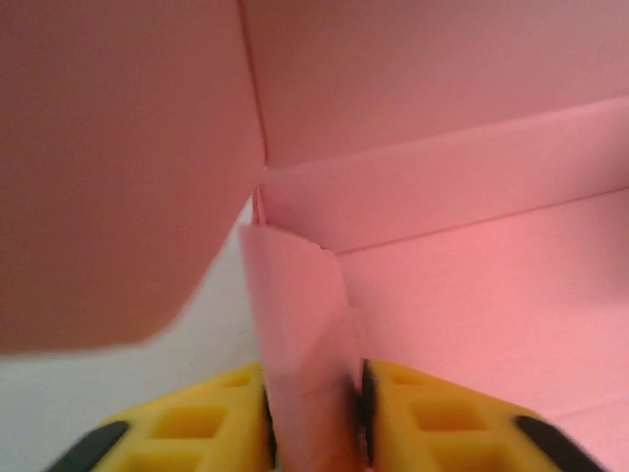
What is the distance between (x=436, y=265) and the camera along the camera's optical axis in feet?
0.393

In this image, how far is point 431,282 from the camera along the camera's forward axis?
0.118 meters

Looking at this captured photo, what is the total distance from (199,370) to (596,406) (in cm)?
11.2

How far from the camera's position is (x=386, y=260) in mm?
121

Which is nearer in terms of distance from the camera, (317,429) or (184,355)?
(317,429)

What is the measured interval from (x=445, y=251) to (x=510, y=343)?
3.2 centimetres

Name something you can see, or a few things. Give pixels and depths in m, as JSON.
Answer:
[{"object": "box floor", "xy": [491, 305], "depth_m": 0.115}]

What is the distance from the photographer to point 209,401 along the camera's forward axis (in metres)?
0.071

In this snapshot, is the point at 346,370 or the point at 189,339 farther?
the point at 189,339

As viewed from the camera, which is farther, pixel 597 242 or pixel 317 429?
pixel 597 242

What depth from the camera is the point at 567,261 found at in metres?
0.120

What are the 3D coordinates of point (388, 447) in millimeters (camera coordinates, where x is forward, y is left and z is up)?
(65, -12, -36)

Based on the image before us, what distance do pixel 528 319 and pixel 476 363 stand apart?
0.068 ft

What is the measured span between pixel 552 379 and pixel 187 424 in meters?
0.099

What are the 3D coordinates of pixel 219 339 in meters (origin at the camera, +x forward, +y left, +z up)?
(0.113, 0.028, -0.030)

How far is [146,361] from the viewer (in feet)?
0.358

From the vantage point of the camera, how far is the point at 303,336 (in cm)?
7.1

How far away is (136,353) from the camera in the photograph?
0.362 ft
